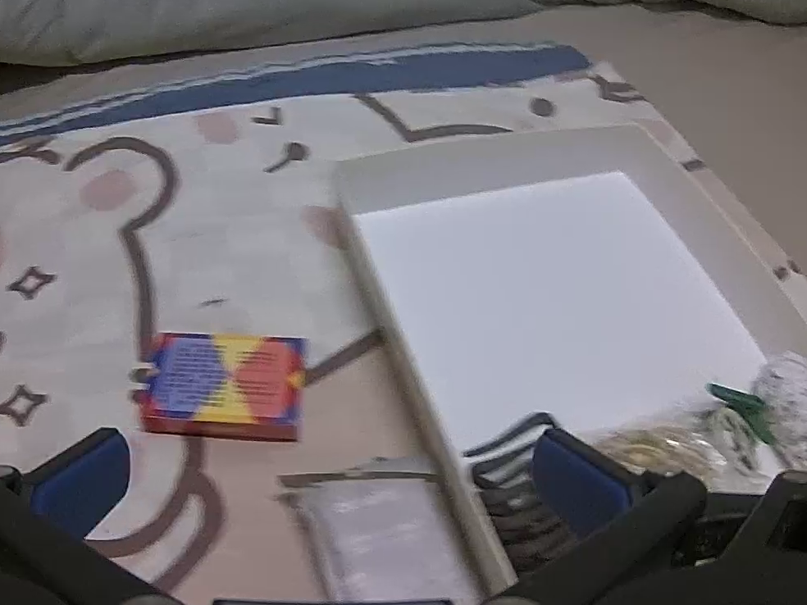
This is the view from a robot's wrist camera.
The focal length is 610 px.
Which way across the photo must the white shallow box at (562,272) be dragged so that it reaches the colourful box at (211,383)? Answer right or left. left
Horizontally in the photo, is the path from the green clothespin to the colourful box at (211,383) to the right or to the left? left
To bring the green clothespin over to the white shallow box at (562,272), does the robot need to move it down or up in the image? up
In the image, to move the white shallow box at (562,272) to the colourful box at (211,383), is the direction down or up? down
